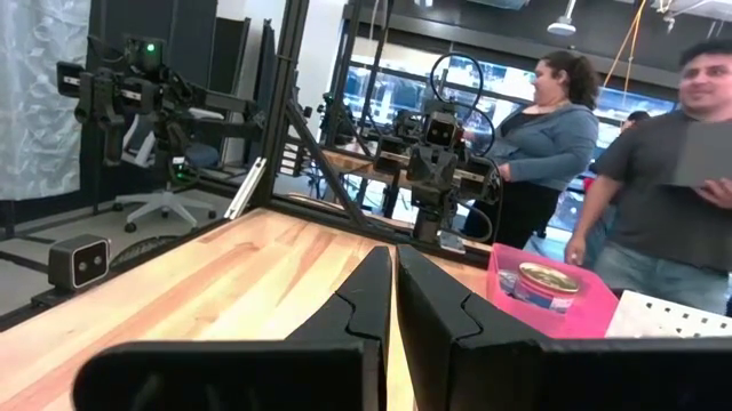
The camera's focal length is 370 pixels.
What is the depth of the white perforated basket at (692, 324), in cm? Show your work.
True size ~ 11.2 cm
Opposite edges: (614, 314), (716, 314)
Apparent size = 716 - 614 = 102 px
Distance from the camera = focal length * true size / apparent size = 370 * 11.2 / 102 = 40.6 cm
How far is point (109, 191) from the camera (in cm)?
258.8
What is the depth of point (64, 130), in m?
2.177
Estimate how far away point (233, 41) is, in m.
3.511
